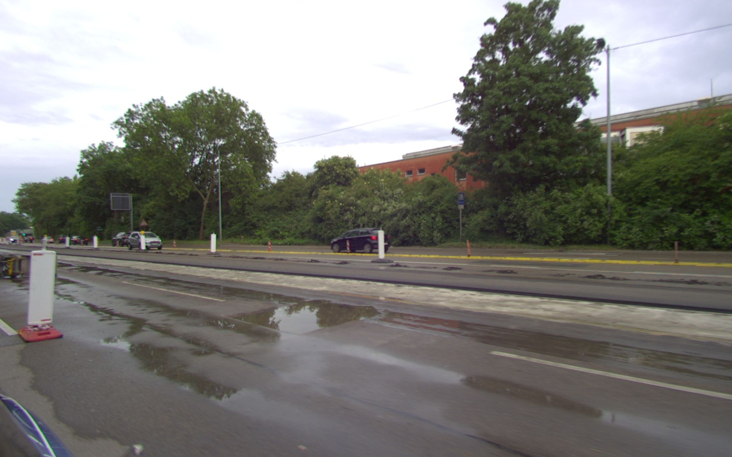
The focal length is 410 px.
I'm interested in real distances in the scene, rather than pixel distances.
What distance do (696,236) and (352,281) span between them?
16.3 meters

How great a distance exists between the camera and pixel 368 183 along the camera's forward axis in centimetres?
3469

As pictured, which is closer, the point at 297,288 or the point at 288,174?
the point at 297,288

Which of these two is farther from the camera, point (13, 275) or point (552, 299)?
point (13, 275)

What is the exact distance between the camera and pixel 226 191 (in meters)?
46.3

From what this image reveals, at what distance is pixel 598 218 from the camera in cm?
2018

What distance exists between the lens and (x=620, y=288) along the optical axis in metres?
8.41

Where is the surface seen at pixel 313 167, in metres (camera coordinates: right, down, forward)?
(-5.08, -5.78, 39.39)

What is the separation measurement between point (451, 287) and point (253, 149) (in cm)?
4451

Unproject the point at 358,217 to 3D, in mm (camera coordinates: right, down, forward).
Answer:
(-629, -837, 32506)

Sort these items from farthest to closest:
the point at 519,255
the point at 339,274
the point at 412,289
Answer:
the point at 519,255 → the point at 339,274 → the point at 412,289

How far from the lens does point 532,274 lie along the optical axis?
36.1 feet

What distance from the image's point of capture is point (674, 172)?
1784 centimetres

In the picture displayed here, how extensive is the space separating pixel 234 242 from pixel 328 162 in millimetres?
13605

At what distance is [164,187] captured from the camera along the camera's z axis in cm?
4635

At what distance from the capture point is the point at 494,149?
25.8 meters

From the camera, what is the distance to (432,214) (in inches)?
1079

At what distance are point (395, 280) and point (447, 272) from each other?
2.21m

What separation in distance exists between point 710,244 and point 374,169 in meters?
25.4

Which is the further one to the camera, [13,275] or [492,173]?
[492,173]

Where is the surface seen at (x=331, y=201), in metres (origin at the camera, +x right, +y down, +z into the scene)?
(-2.86, -2.14, 33.56)

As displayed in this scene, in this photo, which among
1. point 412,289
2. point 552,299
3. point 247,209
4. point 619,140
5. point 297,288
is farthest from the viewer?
point 247,209

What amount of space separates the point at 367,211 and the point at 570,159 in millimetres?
14847
